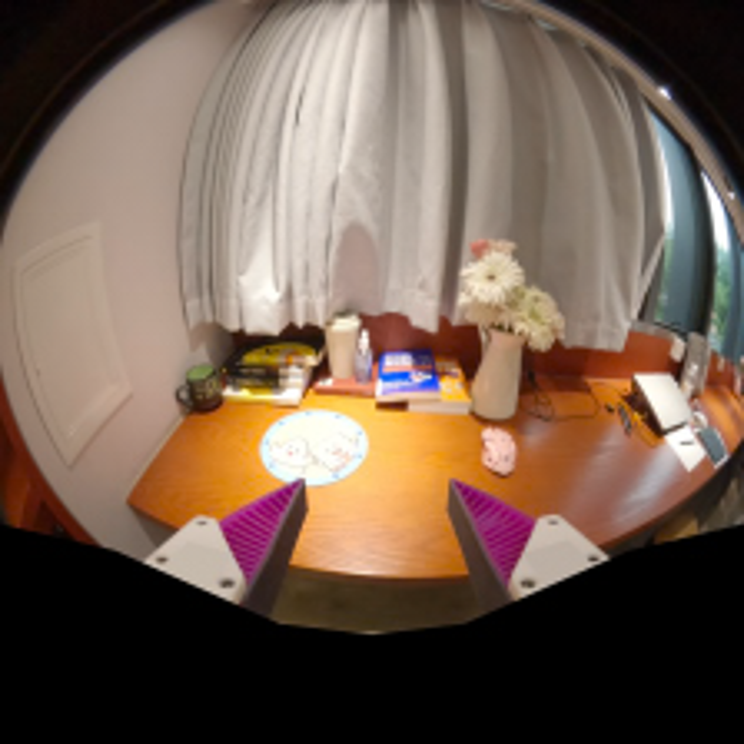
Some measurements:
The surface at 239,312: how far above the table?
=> Its height is 23.6 centimeters.
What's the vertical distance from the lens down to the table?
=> The camera is at 41.7 centimeters.
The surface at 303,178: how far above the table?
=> Its height is 50.8 centimeters.
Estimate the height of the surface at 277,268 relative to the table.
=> It's 32.3 centimeters up.
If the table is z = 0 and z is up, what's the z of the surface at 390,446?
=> Its height is 0.0 centimeters.
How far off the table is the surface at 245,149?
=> It's 60.1 centimeters up.
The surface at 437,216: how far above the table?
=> It's 42.7 centimeters up.
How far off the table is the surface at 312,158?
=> Its height is 55.3 centimeters.
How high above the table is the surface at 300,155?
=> Its height is 56.2 centimeters.
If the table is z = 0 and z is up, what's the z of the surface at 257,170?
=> Its height is 54.5 centimeters.
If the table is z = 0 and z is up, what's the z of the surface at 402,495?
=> Its height is 0.0 centimeters.
